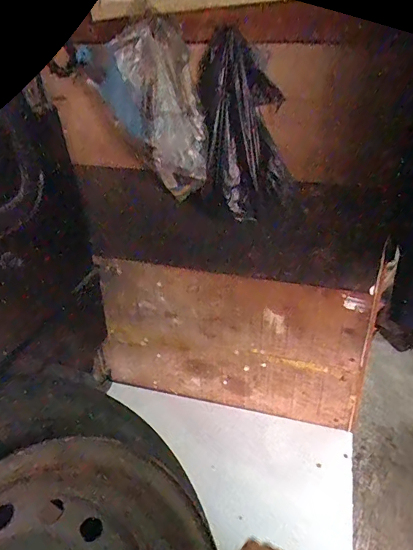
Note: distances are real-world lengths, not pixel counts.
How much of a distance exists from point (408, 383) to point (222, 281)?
1.311 metres

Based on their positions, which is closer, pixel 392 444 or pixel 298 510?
pixel 298 510

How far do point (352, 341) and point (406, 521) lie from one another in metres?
0.983

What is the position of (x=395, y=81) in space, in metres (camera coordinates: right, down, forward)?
(0.142, -0.146, 0.317)

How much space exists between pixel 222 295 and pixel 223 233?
0.141 m

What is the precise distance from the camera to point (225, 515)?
0.768m

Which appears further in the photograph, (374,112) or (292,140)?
(292,140)

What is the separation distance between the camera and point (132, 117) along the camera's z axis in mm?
622

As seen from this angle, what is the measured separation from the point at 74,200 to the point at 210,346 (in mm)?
393

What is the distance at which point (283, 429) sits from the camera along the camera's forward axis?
0.878 m

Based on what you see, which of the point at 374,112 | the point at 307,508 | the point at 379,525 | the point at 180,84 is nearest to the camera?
the point at 374,112

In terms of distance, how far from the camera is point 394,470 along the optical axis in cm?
148.4

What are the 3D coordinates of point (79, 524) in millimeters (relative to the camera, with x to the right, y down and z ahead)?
(-155, 306, 517)

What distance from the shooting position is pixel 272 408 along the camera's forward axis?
2.959ft

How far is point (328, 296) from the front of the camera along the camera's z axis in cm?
70.3

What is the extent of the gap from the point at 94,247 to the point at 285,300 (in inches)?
15.08

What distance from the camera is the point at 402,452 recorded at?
1.534 meters

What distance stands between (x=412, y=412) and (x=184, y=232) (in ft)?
4.565

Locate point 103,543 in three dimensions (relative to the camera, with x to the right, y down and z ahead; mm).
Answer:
(-128, 334, 523)

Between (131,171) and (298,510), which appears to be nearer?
(131,171)

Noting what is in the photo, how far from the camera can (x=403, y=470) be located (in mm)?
1491

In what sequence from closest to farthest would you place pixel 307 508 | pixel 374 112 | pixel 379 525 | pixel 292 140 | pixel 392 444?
pixel 374 112
pixel 292 140
pixel 307 508
pixel 379 525
pixel 392 444

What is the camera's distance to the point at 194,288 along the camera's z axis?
802 mm
